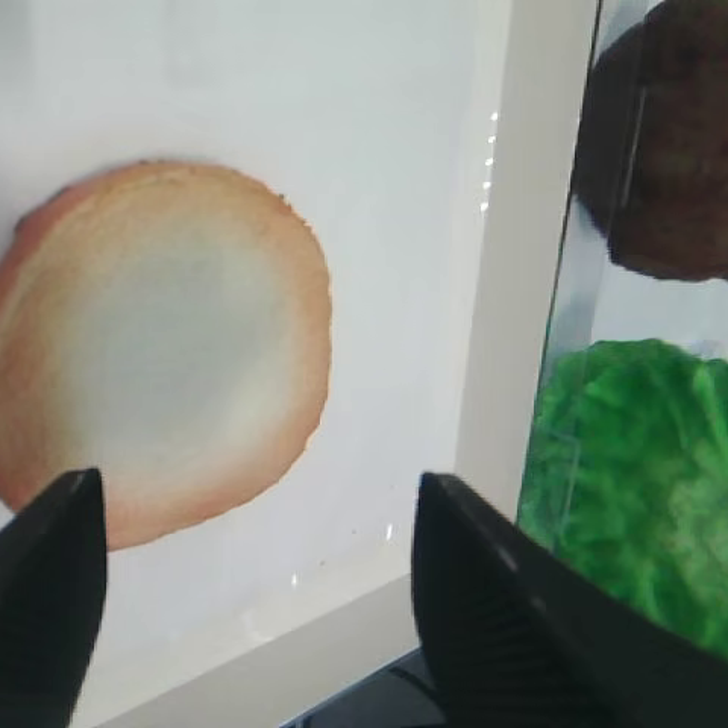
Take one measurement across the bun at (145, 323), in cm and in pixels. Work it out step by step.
Physical size ≈ 9.1 cm
Opposite edges: (145, 164), (145, 540)
Apparent size = 540 - 164 = 376 px
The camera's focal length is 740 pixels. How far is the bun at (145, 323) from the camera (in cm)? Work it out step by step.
Depth = focal length · physical size / apparent size = 740 · 9.1 / 376 = 17.9 cm
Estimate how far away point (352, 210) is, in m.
0.214
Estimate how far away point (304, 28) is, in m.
0.188
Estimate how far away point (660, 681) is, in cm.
6.4
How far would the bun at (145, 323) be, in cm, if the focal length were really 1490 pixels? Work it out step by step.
Depth = focal length · physical size / apparent size = 1490 · 9.1 / 376 = 36.1 cm
